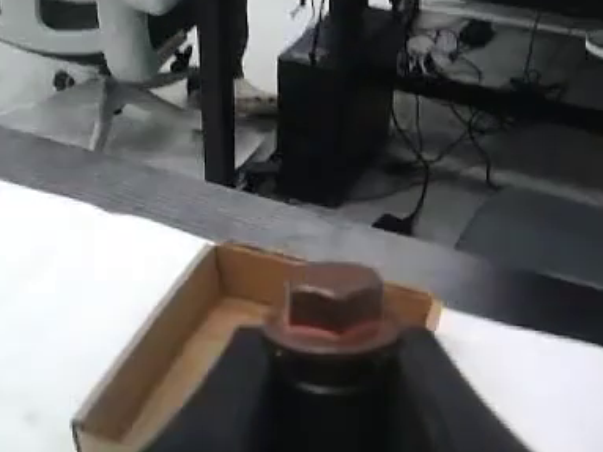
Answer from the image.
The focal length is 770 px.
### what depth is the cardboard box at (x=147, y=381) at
I'd estimate 44.6 cm.

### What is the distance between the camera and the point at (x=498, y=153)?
The camera is 206.4 cm from the point at (x=498, y=153).

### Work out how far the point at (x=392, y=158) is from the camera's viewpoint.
Roughly 201.7 cm from the viewpoint.

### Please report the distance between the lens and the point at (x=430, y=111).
I'd estimate 224.1 cm.

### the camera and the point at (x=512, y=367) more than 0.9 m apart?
No.

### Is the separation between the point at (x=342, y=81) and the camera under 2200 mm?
Yes.

